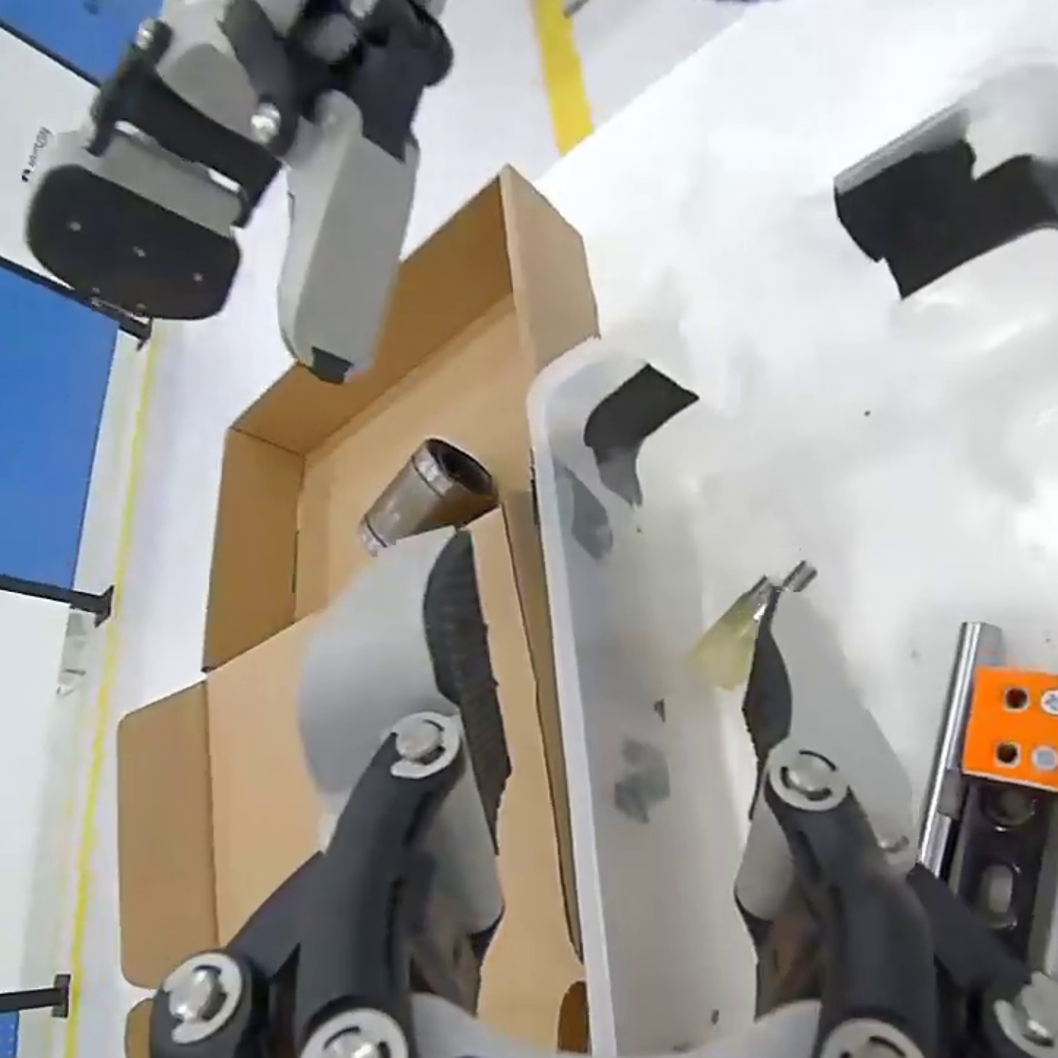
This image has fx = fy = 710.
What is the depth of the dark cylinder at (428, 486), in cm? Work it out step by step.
True size ~ 6.9 cm
Opposite edges: (373, 502), (487, 470)
Size in the image = sqrt((487 - 373)**2 + (502 - 470)**2) = 118 px
Depth = focal length * true size / size in the image = 710 * 6.9 / 118 = 41.5 cm
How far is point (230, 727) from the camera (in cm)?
43.8
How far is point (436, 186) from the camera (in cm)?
194.9
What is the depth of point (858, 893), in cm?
7.7
